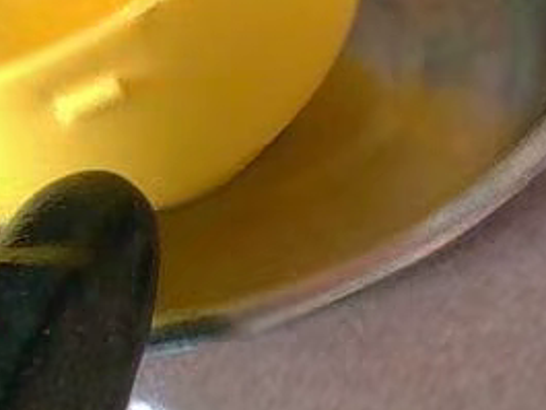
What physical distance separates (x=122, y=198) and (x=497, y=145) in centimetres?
8.0

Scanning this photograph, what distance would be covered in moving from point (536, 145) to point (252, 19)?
4.6cm

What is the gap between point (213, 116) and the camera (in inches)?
5.12

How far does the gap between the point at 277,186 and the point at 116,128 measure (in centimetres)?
5.0

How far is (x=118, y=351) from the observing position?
0.087m

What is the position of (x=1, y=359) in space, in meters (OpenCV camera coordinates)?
(-0.021, 0.012, 0.067)

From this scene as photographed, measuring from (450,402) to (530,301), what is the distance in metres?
0.021

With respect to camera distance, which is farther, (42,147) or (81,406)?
(42,147)

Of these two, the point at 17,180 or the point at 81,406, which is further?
the point at 17,180

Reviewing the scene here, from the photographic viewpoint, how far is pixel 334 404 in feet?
0.443

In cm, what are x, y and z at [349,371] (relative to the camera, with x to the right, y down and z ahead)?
(1.3, 2.7, 13.7)

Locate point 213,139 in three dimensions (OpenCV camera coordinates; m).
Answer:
(-0.009, -0.011, 0.134)

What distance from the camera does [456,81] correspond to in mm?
166

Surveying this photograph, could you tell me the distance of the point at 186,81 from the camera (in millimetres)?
122

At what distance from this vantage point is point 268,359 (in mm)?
144

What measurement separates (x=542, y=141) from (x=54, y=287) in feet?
0.253

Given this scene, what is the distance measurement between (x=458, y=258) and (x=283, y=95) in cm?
4.1

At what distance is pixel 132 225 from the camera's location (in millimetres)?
96

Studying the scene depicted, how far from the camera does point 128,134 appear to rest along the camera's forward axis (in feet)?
0.408

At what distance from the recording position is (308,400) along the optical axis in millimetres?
137
